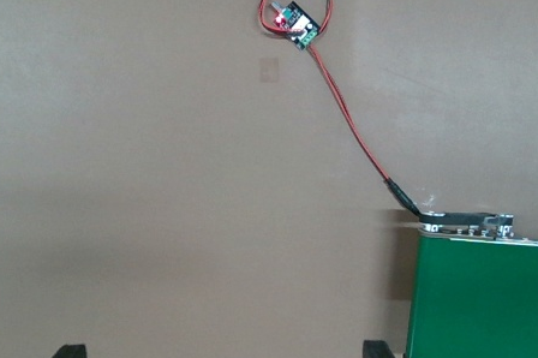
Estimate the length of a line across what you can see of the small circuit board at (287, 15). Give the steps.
Actual size ≈ 6.3 cm
Edges: (274, 2), (311, 39)
Size in the image = √((311 − 274)² + (39 − 2)²) = 52 px
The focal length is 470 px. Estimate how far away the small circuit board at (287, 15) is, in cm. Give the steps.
Depth = focal length × actual size ÷ size in the image = 470 × 6.3 ÷ 52 = 56.9 cm
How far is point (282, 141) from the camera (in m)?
0.578
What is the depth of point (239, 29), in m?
0.563
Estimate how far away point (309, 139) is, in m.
0.578
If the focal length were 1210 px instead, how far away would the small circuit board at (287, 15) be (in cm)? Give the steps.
Depth = focal length × actual size ÷ size in the image = 1210 × 6.3 ÷ 52 = 146.6 cm
